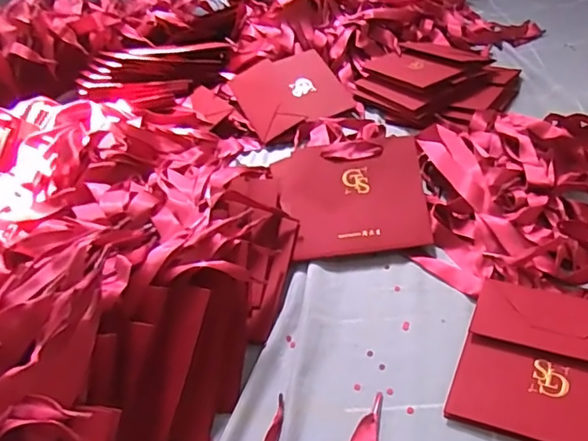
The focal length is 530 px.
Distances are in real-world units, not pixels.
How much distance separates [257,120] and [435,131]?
25.4 cm

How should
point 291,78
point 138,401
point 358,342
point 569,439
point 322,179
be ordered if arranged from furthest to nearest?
point 291,78 → point 322,179 → point 358,342 → point 138,401 → point 569,439

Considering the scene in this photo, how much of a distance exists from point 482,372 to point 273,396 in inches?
6.59

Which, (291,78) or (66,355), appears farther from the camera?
(291,78)

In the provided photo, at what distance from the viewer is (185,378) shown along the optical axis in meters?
0.414

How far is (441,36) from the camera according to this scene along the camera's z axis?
85.6 centimetres

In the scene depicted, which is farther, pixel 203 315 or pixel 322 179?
pixel 322 179

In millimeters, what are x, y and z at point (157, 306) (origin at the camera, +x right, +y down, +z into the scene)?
(-101, 67, 424)

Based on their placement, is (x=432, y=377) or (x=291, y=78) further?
(x=291, y=78)

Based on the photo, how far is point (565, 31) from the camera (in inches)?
33.94

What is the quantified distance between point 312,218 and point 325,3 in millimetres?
486

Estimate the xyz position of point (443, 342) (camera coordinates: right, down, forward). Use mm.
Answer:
(128, 104, 434)

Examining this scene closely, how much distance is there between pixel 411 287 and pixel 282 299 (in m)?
0.122

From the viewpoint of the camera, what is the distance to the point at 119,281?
16.20 inches

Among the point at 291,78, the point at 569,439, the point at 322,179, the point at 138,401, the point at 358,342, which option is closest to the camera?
the point at 569,439

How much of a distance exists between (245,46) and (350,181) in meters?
0.410

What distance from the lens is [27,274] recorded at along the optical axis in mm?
440

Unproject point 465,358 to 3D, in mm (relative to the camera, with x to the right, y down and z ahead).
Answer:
(139, 111, 406)

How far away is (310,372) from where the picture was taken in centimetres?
43.3

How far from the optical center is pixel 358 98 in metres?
0.778

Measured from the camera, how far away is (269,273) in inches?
20.20

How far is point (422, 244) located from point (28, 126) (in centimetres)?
47.2

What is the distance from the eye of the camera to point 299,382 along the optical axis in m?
0.425
